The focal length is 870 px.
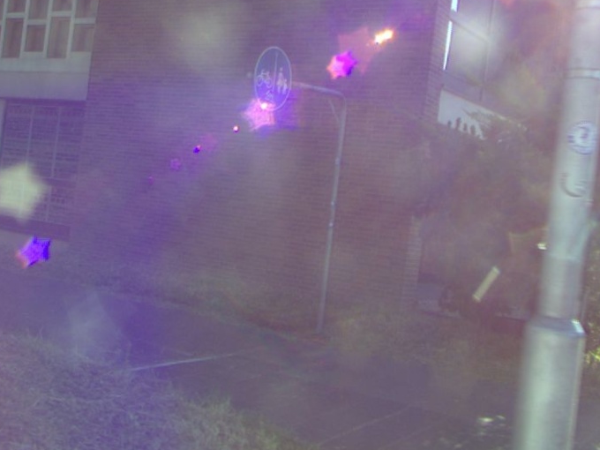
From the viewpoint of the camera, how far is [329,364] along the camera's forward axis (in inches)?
331

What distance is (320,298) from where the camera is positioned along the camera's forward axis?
38.6ft

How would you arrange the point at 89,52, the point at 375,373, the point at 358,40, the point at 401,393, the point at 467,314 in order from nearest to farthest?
the point at 401,393
the point at 375,373
the point at 467,314
the point at 358,40
the point at 89,52

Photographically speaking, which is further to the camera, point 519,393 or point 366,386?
point 519,393

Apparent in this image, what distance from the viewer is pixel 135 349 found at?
297 inches

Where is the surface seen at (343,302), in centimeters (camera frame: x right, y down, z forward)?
(52, 98, 1190)

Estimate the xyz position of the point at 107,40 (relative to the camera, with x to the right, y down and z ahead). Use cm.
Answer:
(-316, -294, 1398)

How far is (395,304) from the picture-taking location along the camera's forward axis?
38.2 ft

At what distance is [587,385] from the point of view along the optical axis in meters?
2.74

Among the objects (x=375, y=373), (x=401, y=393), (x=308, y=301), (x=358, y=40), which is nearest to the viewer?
(x=401, y=393)

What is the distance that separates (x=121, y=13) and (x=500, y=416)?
922 centimetres

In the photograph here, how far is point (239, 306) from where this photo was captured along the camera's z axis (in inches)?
417

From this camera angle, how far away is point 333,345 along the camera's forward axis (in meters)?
9.53

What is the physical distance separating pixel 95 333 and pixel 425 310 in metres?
5.20

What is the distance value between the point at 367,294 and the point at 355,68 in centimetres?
290

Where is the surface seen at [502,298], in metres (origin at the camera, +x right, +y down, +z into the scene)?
(2.21, 0.80, 10.58)

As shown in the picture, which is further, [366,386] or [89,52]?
[89,52]

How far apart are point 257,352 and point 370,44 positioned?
510 centimetres

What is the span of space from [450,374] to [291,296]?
324 cm

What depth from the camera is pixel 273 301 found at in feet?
36.4

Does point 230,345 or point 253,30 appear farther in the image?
point 253,30

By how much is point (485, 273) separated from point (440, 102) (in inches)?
106

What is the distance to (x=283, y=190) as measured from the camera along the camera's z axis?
12.4m
